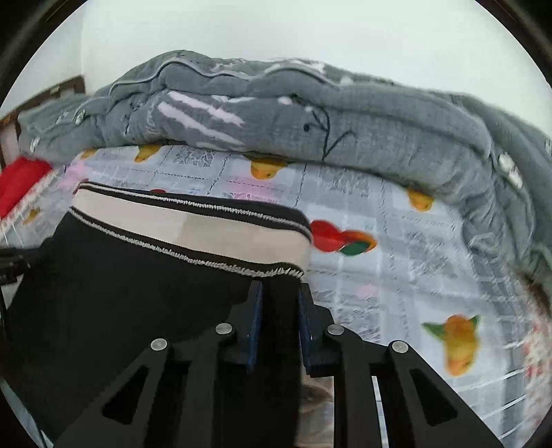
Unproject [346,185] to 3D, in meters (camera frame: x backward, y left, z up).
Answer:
(-0.296, -0.097, 0.072)

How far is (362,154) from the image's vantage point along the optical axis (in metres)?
0.26

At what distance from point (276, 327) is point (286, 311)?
11mm

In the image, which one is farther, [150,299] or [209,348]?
[150,299]

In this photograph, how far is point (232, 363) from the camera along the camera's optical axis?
63 millimetres

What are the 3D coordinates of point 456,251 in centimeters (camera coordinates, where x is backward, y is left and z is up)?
(-22.7, -25.4, -2.3)

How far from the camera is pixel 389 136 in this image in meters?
0.23

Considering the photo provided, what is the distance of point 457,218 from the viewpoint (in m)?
0.25

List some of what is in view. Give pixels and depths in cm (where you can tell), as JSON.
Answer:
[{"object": "red pillow", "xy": [21, 179]}, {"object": "fruit-printed bedsheet", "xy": [396, 275], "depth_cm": 19.8}, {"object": "cream waistband", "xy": [193, 227], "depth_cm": 14.6}, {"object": "heaped grey quilt", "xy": [311, 114], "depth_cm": 24.8}, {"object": "black pants", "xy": [138, 292], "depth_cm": 11.8}]

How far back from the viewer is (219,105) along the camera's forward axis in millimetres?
265

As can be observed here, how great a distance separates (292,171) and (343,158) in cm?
7.7

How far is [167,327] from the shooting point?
0.11m

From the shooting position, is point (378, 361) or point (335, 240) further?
point (335, 240)

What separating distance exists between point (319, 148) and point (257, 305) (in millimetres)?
237

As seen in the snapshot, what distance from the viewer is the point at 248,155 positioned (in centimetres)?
31.3

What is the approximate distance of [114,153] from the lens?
13.51 inches

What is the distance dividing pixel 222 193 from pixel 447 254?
0.32 metres

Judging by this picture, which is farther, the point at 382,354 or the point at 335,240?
the point at 335,240
